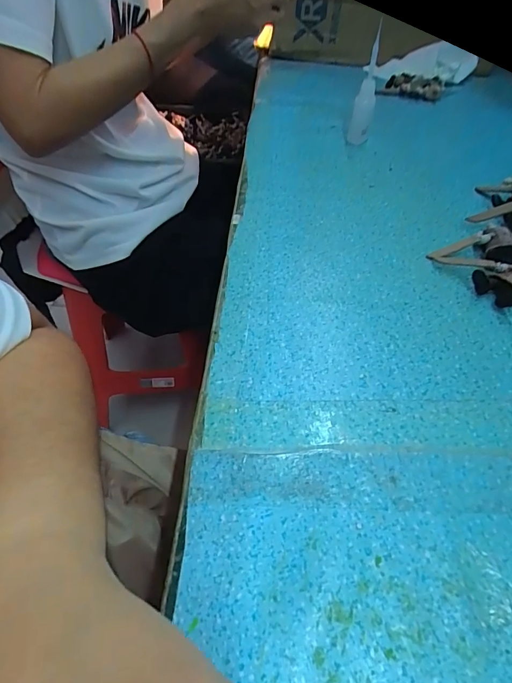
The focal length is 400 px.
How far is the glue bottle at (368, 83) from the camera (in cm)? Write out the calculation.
Opposite edges: (382, 17), (350, 144)
True size: about 14.7 cm
Size in pixels = sqrt((382 - 350)^2 + (144 - 17)^2) = 131 px
Distance from the camera = focal length * true size / size in pixels = 400 * 14.7 / 131 = 44.9 cm
